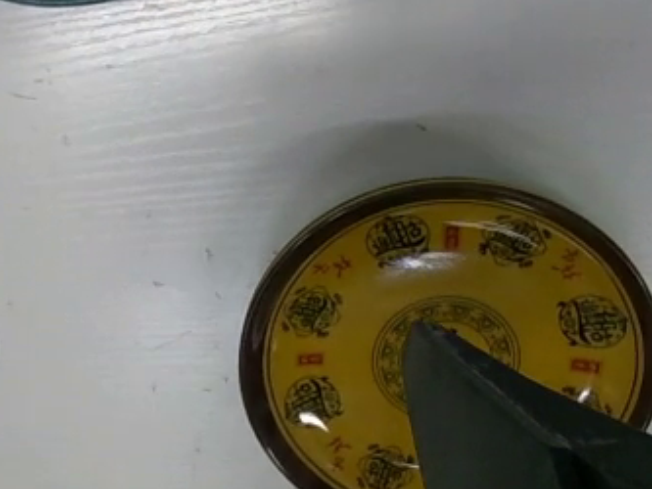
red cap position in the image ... Not visible
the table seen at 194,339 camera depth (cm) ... 32.0
